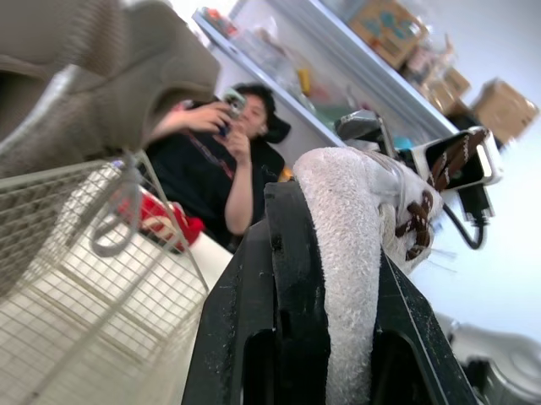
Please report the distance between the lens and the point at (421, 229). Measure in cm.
It's roughly 12.5 centimeters from the lens.
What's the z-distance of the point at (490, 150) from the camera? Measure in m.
Its depth is about 0.251 meters.
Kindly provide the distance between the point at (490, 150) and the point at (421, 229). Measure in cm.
My estimate is 17.5 centimeters.
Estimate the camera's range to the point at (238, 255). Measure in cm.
About 7.7 centimeters from the camera.
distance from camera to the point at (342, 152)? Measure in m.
It's roughly 0.078 meters from the lens.
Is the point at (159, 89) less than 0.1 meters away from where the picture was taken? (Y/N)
N
